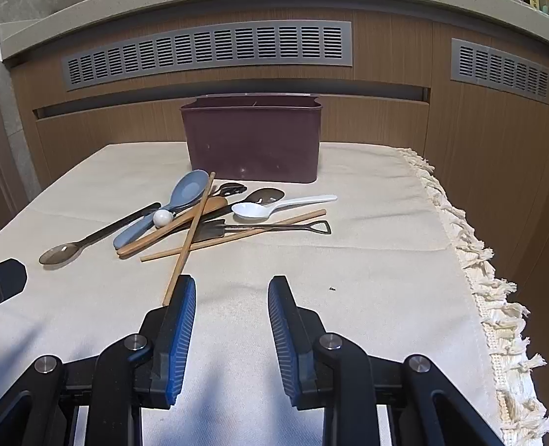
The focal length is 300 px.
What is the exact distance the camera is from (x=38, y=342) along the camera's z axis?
7.10 inches

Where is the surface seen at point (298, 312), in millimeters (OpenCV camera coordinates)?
(8, 30, 98)

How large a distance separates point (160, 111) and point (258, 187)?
29.0cm

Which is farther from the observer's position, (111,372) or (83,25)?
(83,25)

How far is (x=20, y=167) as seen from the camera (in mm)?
572

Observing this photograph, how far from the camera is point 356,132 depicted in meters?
0.521

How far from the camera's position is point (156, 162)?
0.476 meters

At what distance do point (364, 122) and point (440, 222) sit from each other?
265 millimetres

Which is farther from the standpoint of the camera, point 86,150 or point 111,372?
point 86,150

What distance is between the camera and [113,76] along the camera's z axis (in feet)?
1.602

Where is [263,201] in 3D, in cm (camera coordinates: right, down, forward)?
(-1.3, -2.6, 36.3)

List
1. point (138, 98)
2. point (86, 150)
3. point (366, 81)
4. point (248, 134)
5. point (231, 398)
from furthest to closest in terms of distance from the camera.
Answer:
point (86, 150)
point (138, 98)
point (366, 81)
point (248, 134)
point (231, 398)

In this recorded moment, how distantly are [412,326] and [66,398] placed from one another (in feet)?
0.745

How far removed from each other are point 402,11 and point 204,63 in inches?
14.34

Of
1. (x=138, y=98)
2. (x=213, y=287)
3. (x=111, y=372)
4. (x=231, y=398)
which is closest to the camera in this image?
(x=111, y=372)

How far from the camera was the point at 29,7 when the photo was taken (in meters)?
0.455

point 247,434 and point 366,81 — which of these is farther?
point 366,81

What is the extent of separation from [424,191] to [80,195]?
490mm

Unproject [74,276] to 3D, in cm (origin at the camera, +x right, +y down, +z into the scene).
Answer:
(-19.5, 5.7, 24.9)

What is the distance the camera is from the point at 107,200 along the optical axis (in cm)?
37.2

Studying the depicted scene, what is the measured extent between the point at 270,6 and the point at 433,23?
0.288 meters

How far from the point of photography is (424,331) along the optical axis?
20.6cm

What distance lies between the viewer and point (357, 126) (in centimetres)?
51.4
